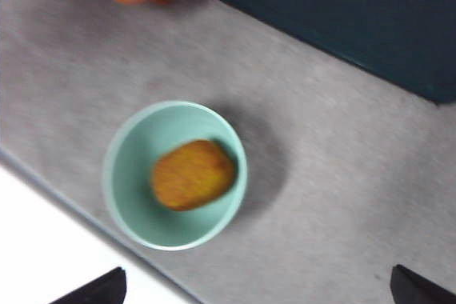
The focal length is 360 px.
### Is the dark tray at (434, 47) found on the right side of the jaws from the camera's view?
Yes

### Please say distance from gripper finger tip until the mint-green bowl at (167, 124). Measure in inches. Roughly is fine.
About 9 inches straight-line.

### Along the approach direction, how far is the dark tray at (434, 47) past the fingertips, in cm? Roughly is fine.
22 centimeters or so.

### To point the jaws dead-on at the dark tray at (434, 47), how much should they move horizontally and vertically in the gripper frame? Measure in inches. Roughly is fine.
The gripper should go 6 inches to the right and 3 inches up.

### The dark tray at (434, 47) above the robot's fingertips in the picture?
Yes.

